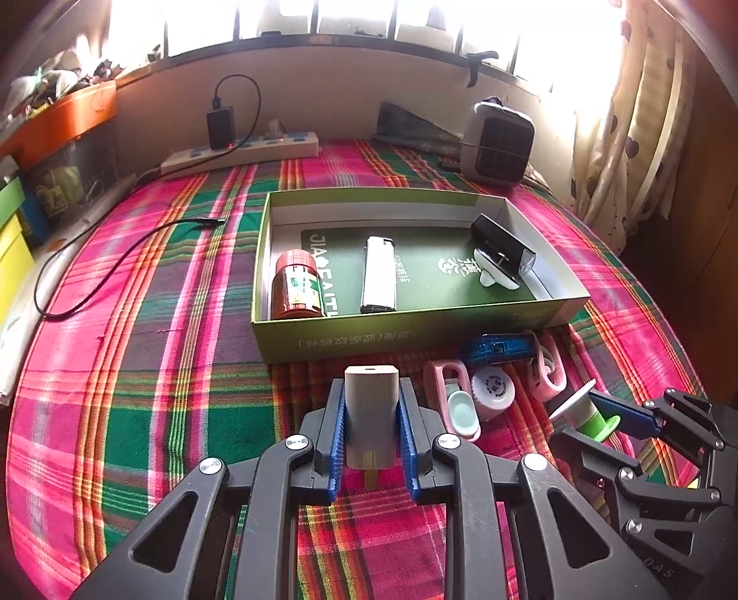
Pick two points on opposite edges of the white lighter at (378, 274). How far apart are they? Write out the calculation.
True size ~ 2.2 cm
Edge pixels: (364, 274), (396, 276)
Size in pixels = sqrt((396 - 364)**2 + (276 - 274)**2) = 32 px
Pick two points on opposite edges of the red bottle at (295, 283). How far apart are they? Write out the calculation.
True size ~ 2.7 cm
Edge pixels: (272, 285), (320, 282)
Size in pixels = sqrt((320 - 272)**2 + (285 - 282)**2) = 48 px
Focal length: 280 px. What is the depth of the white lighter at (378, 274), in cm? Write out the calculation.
Depth = focal length * true size / size in pixels = 280 * 2.2 / 32 = 19.2 cm
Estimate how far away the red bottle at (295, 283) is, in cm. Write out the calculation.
Depth = focal length * true size / size in pixels = 280 * 2.7 / 48 = 15.8 cm
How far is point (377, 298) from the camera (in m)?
0.177
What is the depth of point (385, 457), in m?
0.098
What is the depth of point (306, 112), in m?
0.409
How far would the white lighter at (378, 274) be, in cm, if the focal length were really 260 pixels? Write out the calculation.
Depth = focal length * true size / size in pixels = 260 * 2.2 / 32 = 17.9 cm
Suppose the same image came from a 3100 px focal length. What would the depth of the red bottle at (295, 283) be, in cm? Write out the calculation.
Depth = focal length * true size / size in pixels = 3100 * 2.7 / 48 = 174.4 cm
